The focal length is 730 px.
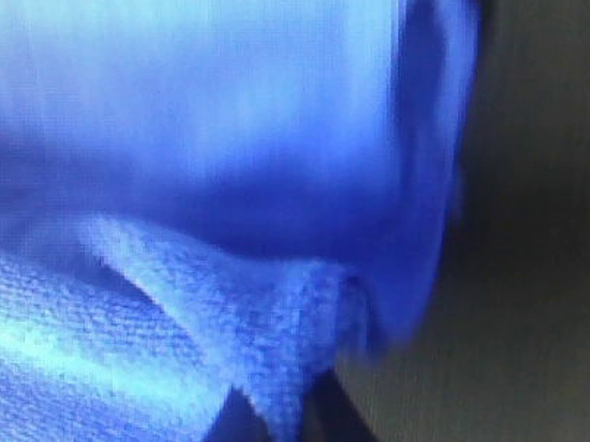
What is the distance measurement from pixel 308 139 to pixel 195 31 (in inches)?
1.64

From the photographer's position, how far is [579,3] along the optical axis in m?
0.163

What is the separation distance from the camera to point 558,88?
16.8cm

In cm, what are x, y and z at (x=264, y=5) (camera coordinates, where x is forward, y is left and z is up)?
(18.3, 0.8, 5.4)

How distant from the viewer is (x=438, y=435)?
19.4 cm

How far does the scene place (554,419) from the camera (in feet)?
0.594

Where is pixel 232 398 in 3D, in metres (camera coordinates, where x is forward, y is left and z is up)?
(0.102, 0.009, -0.025)

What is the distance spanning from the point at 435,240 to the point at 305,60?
55 mm

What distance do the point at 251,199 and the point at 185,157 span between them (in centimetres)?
2.2

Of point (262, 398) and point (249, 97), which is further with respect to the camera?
point (249, 97)

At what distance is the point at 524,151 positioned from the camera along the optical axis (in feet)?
0.568

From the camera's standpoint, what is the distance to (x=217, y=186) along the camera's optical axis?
193 mm

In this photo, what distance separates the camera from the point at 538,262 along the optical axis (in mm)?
176

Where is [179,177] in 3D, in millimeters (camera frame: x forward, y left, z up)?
(197, 31, 12)

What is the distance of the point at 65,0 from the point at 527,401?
0.162 m

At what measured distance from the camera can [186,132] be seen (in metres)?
0.195

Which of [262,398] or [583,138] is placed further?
[583,138]

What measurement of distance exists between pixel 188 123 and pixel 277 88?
2.7 cm

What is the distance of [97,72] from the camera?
202 millimetres

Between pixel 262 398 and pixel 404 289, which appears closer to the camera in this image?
pixel 262 398

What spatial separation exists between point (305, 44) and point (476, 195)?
56mm
